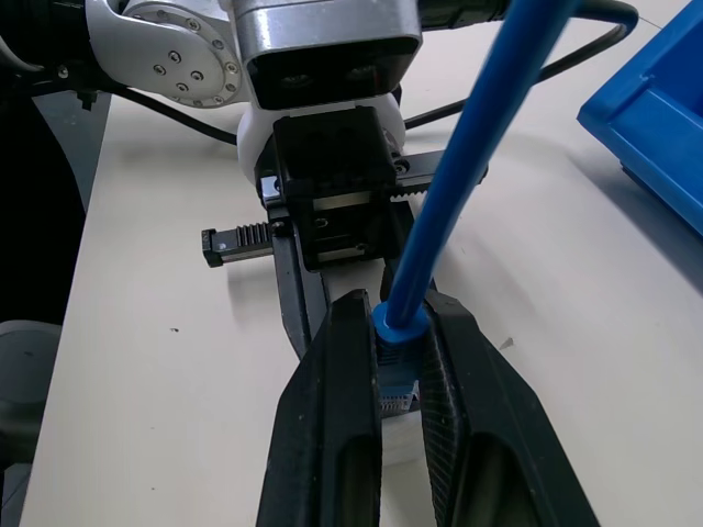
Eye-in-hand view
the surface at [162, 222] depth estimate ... 213 mm.
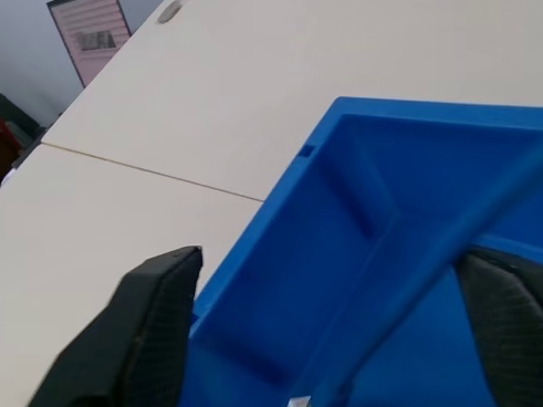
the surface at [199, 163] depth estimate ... 414 mm.
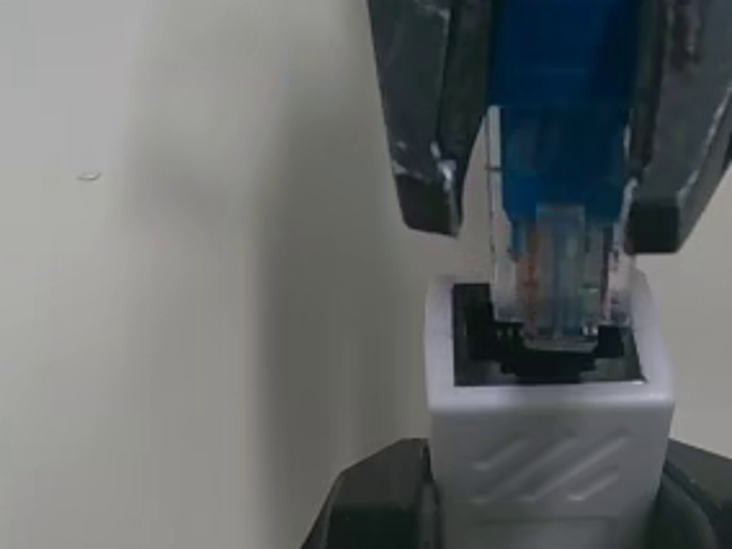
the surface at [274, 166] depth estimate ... 175 mm.
